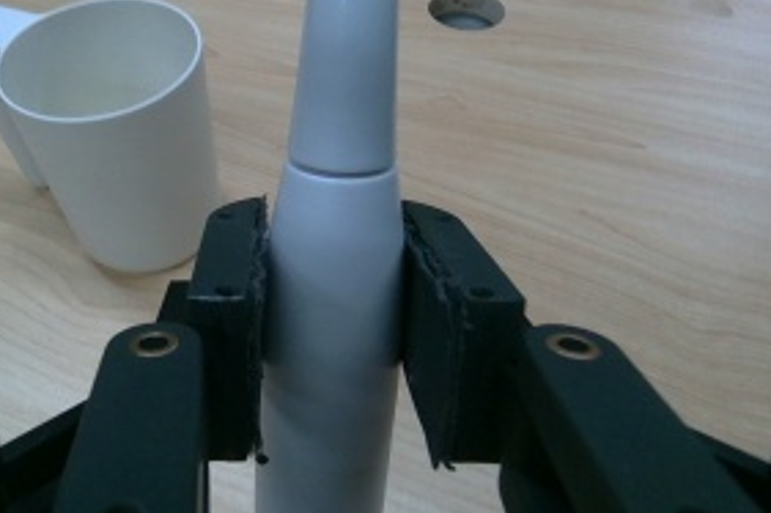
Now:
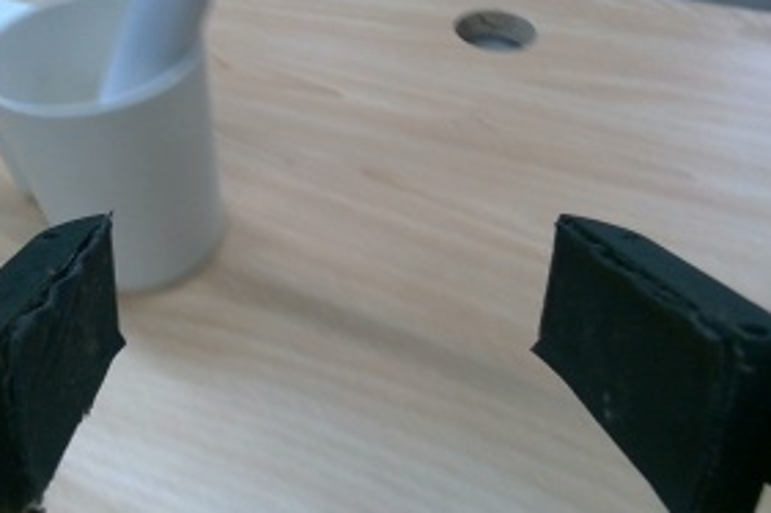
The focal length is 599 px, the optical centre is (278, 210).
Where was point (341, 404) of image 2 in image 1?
hidden
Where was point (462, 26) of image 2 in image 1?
[436, 6]
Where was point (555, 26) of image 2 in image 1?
[522, 3]
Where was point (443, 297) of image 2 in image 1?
hidden
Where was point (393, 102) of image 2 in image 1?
hidden
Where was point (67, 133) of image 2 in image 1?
[84, 136]
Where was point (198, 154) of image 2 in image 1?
[200, 148]
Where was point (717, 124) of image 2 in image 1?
[668, 96]
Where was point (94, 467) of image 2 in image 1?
hidden
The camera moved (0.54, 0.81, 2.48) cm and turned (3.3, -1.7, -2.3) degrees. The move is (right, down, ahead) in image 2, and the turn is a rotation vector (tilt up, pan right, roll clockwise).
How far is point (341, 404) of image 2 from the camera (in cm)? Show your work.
Same point in image 1: hidden, so can't triangulate
Estimated depth ≈ 20.8 cm
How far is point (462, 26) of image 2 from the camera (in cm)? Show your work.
Same point in image 1: (436, 6)
Lens distortion: small
Without the rotation = (436, 6) rotated by (-3.3, 1.7, 2.3) degrees = (460, 49)
Parallax in y = 49 - 26 = 23 px
Pixels from centre = 49 - 210 = -161 px
Depth = (focal length * move down - pixels from centre * move ahead) / parallax = (599 * 0.81 - (-161) * 2.48) / 23 = (485.19 - (-399.28)) / 23 = 884.47 / 23 = 38.5 cm
